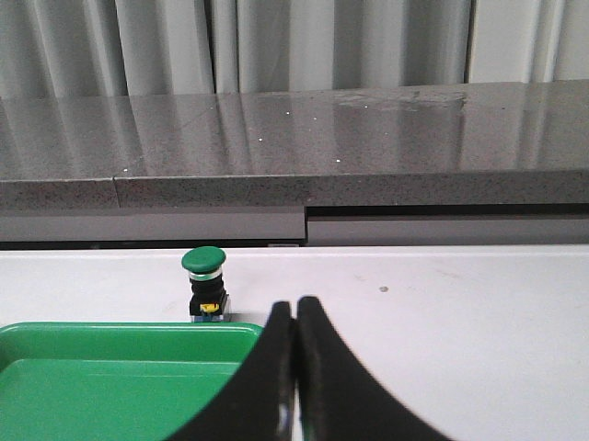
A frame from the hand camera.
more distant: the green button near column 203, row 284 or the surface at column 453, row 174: the surface at column 453, row 174
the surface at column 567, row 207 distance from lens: 20.6in
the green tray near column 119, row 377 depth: 14.7in
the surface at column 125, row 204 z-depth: 21.6in
